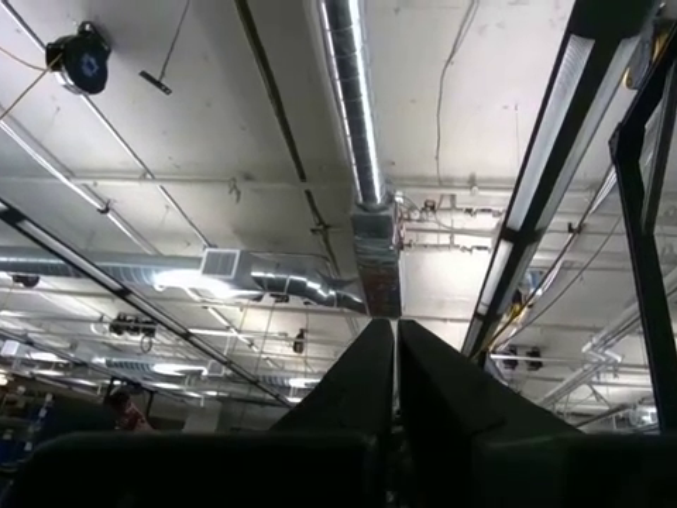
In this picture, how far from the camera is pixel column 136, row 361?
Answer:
5.09 metres
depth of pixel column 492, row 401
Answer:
0.07 metres
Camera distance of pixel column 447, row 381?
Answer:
0.07 metres
